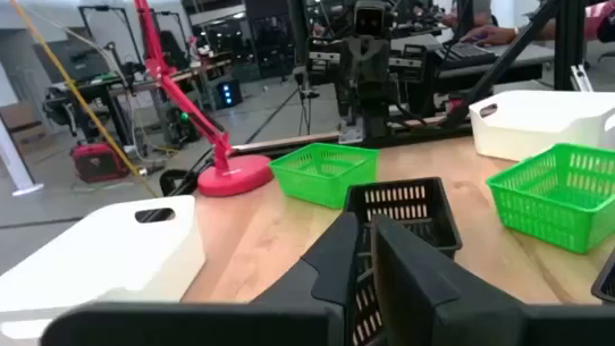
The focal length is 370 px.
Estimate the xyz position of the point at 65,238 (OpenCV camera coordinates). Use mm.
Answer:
(-268, 73, 420)

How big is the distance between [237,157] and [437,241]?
0.49m

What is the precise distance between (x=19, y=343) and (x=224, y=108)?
16.410 ft

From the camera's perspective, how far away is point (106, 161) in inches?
144.42

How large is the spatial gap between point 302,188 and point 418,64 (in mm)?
265

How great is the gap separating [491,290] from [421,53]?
1.836 feet

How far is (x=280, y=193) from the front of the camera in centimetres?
62.9

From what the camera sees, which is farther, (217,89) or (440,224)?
(217,89)

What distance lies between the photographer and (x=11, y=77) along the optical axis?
4811 mm

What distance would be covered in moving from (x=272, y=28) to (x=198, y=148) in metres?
1.81

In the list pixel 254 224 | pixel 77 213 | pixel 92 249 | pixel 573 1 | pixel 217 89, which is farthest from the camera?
pixel 217 89

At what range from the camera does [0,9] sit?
15.486ft

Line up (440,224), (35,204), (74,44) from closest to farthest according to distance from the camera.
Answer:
(440,224) → (35,204) → (74,44)

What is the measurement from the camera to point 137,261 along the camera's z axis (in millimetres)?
486

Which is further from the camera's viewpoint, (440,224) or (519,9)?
(519,9)

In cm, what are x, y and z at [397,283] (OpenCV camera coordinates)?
(1.9, 2.3, 7.6)

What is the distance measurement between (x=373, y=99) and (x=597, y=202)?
1.363 feet

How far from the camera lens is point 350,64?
0.56 metres

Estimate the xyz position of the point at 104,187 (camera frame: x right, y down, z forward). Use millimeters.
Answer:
(-1862, 135, 3481)

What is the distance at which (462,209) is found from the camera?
46.2 cm

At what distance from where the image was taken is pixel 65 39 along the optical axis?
3885 millimetres

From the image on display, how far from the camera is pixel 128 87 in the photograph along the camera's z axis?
12.311 ft

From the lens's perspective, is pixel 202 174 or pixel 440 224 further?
pixel 202 174
